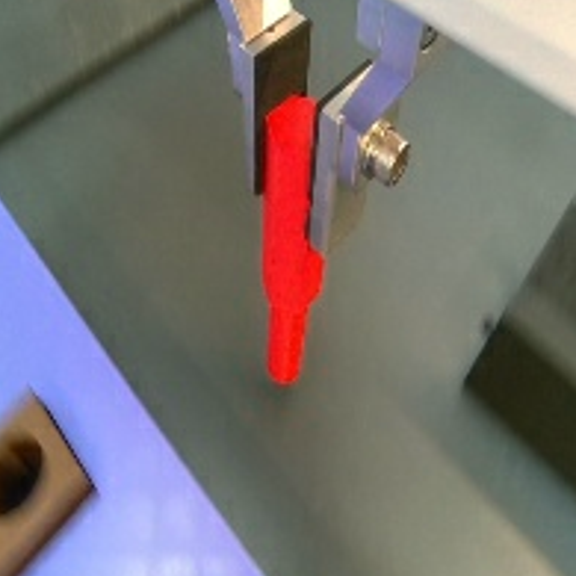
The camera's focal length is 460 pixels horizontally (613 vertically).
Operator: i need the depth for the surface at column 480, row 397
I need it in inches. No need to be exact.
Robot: 9
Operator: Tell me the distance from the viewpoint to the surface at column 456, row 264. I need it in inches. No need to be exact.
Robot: 10
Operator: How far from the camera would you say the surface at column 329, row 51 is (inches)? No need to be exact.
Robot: 13
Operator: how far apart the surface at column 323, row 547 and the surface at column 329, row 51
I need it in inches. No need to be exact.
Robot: 10
